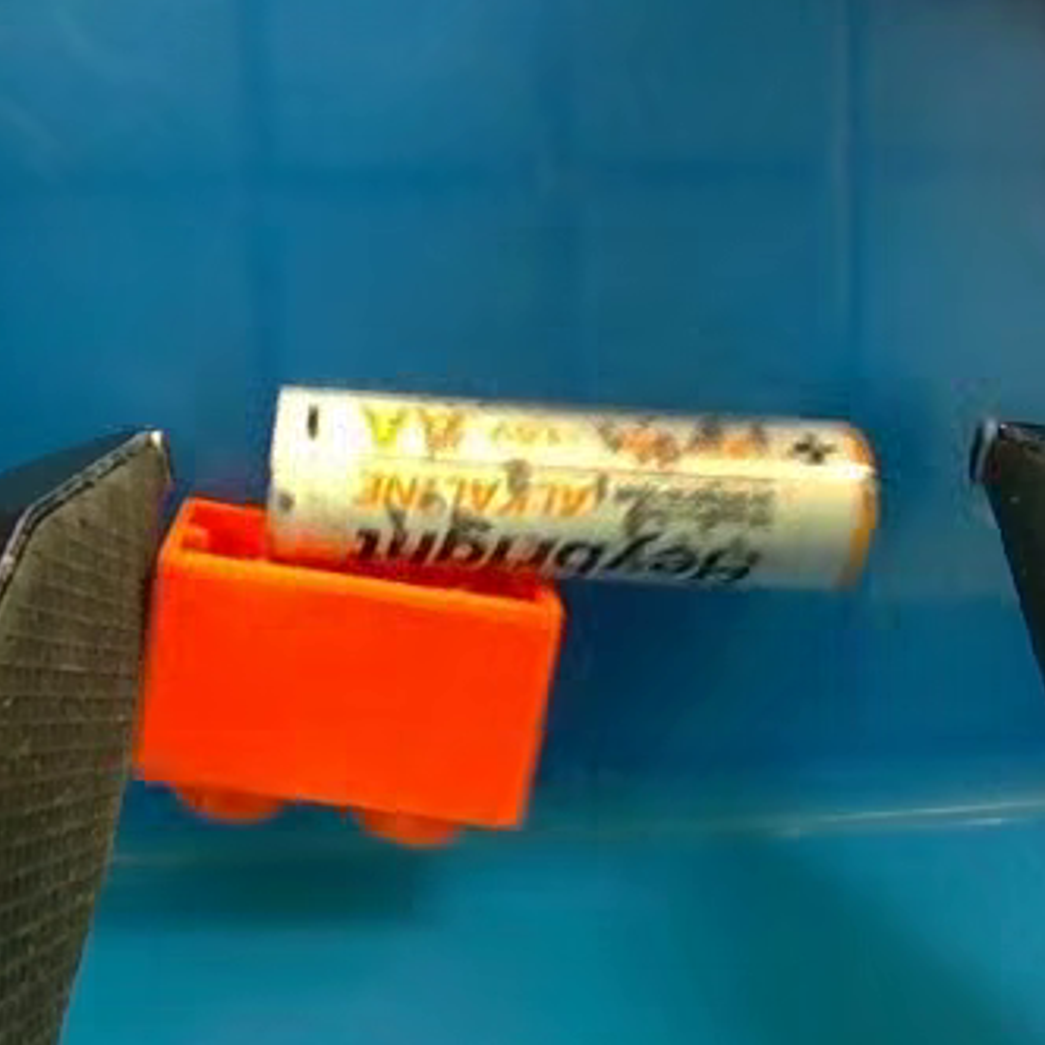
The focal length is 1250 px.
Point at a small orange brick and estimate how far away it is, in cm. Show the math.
Position in the image: (350, 681)
Edge pixels: (150, 647), (547, 713)
Size in pixels = √((547 - 150)² + (713 - 647)²) = 402 px
Physical size ≈ 3.1 cm
Depth = focal length × physical size / size in pixels = 1250 × 3.1 / 402 = 9.6 cm
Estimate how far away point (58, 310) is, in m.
0.106
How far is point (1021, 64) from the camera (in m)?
0.107
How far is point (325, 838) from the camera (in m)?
0.115
